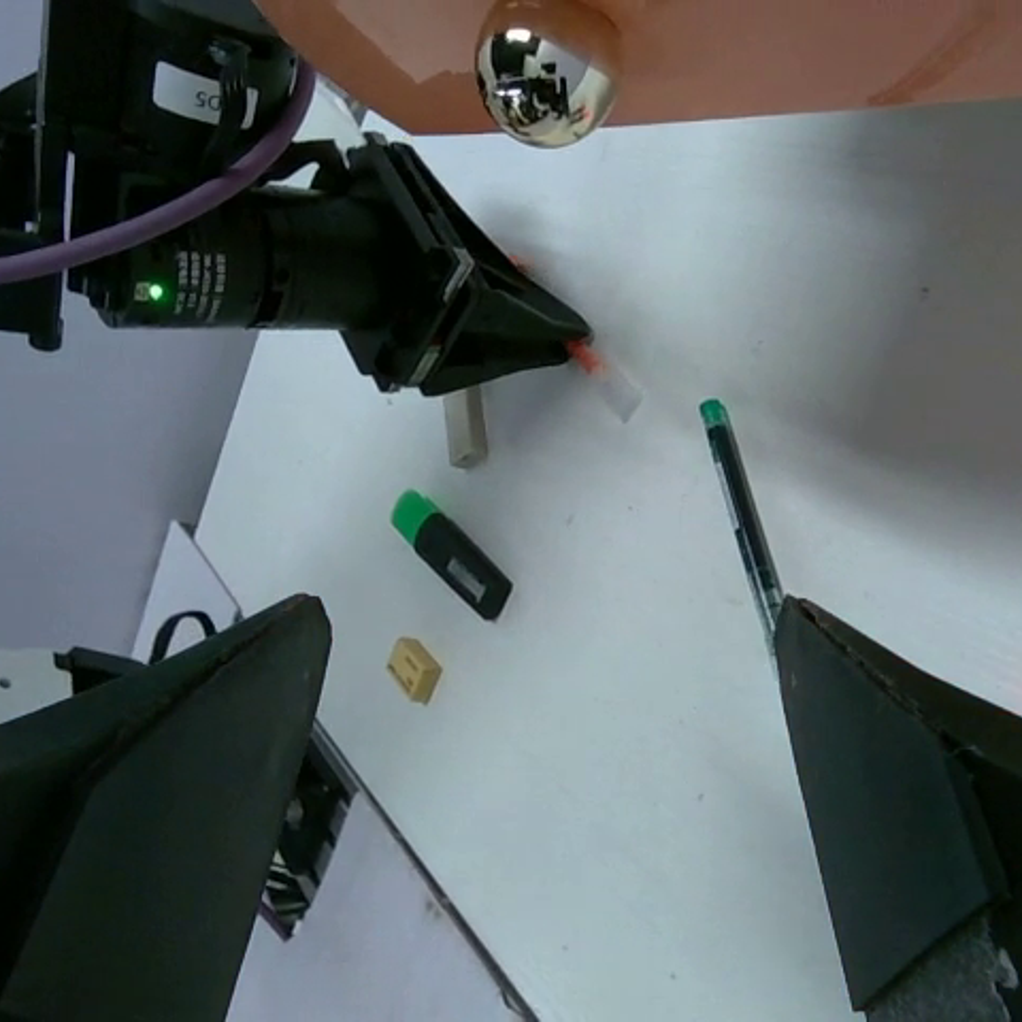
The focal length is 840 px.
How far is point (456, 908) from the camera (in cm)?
41.6
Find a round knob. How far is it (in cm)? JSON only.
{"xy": [546, 52], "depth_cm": 12.6}
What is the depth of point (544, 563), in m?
0.413
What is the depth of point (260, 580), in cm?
63.9
